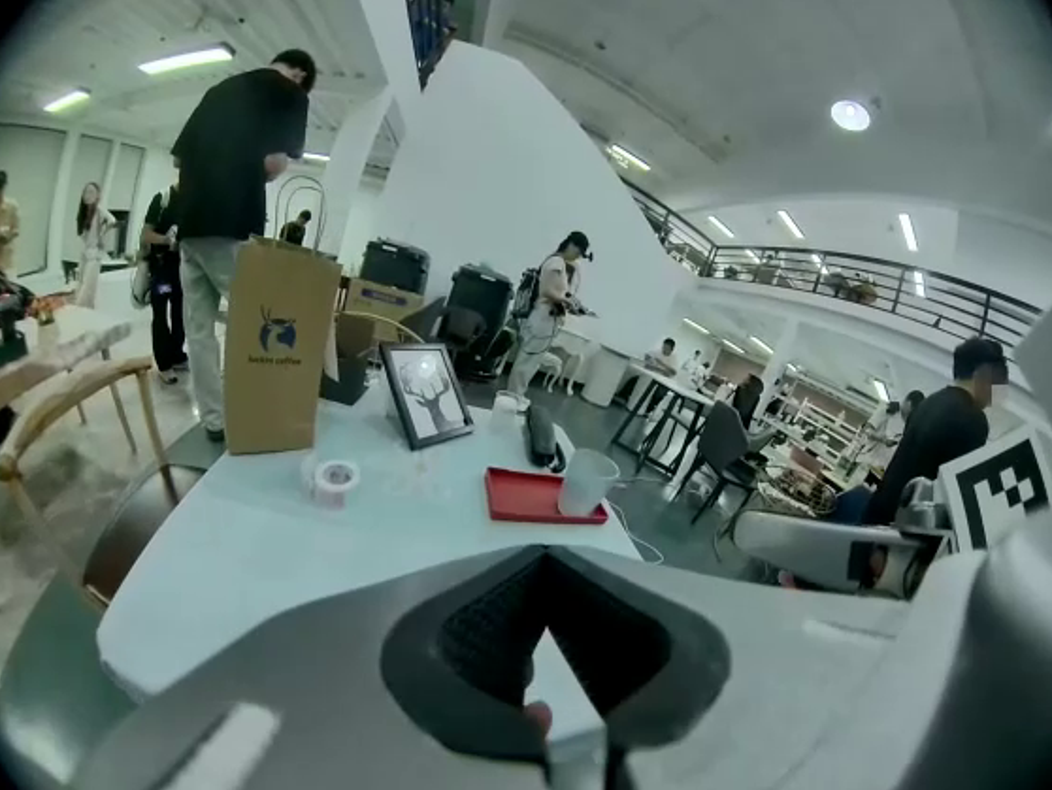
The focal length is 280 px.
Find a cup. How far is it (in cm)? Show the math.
Position in the image: (589, 483)
Edge pixels: (580, 518), (599, 453)
Size in pixels = √((599 - 580)² + (518 - 453)²) = 68 px
Real size ≈ 10.8 cm
Depth = focal length × real size / size in pixels = 280 × 10.8 / 68 = 44.5 cm
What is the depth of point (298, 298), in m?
0.26
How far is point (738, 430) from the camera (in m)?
1.50
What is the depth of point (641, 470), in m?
2.29
